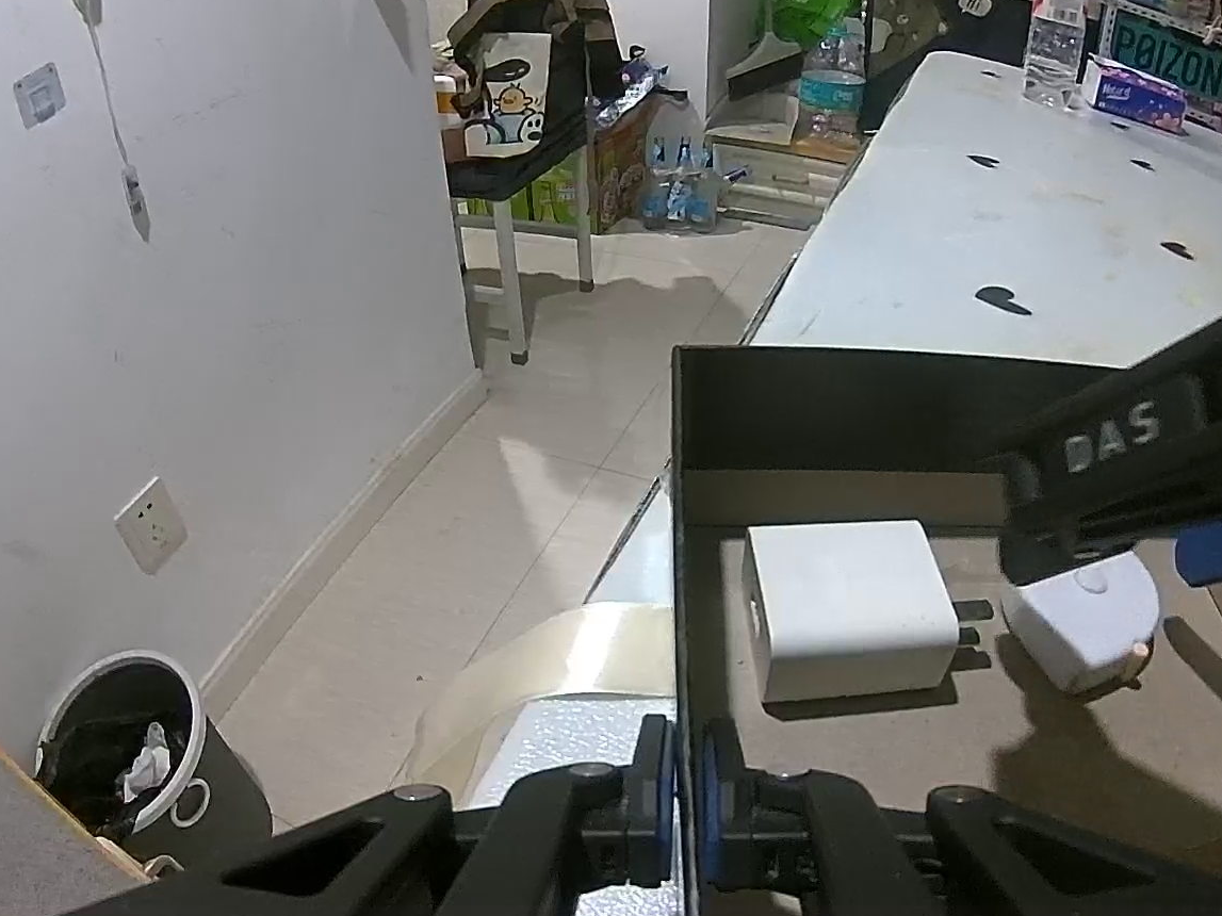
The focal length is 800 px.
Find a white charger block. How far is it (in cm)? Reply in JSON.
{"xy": [849, 606], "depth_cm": 19.8}
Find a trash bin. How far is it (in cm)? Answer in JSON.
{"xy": [210, 813], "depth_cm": 72.4}
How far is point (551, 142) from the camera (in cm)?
129.2
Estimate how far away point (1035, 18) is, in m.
0.668
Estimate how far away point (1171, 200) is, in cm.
54.6
